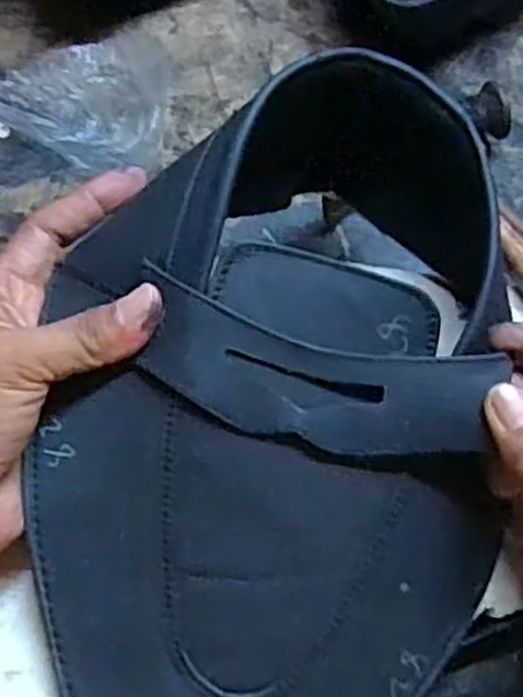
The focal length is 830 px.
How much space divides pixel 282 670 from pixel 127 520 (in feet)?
0.244

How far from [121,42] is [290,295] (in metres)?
0.250

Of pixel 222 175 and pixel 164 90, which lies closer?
pixel 222 175

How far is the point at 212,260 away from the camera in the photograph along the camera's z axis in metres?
0.299

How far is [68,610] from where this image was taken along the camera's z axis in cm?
30.1

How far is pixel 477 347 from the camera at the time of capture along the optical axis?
30.3cm

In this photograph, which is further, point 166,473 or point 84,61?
point 84,61

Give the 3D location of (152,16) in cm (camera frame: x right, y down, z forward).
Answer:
(-6.5, -19.9, 48.2)

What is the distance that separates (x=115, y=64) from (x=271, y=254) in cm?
22.3

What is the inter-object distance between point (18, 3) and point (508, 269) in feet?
1.093

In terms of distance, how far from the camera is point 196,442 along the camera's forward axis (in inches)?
11.84

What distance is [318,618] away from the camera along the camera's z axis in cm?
30.4

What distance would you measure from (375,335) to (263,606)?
103mm

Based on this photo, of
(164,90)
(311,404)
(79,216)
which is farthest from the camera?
(164,90)

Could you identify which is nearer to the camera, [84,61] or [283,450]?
[283,450]

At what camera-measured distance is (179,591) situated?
0.303 metres

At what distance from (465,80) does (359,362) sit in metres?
0.253

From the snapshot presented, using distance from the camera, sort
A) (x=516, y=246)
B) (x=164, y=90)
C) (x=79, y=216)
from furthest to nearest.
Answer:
(x=164, y=90) → (x=516, y=246) → (x=79, y=216)

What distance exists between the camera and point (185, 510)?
11.92 inches

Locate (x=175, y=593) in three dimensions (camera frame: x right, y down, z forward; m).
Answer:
(-0.030, 0.084, 0.303)

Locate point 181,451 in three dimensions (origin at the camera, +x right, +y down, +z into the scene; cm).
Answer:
(-2.8, 3.5, 30.1)

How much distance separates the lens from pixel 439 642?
0.316 metres

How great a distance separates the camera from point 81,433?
30.8cm
